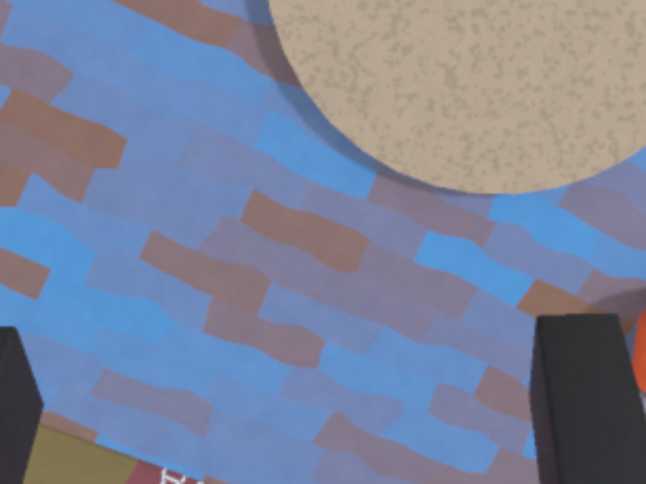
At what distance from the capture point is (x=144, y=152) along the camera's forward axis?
0.236 metres

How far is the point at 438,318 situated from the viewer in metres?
0.255

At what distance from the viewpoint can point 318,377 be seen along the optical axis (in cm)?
25.7

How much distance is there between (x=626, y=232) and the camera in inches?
9.86

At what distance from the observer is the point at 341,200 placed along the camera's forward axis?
0.243m

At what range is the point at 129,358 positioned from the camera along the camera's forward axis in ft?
0.828

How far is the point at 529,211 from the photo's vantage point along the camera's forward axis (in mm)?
247

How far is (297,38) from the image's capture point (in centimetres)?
22.6

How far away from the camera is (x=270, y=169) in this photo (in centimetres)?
24.0
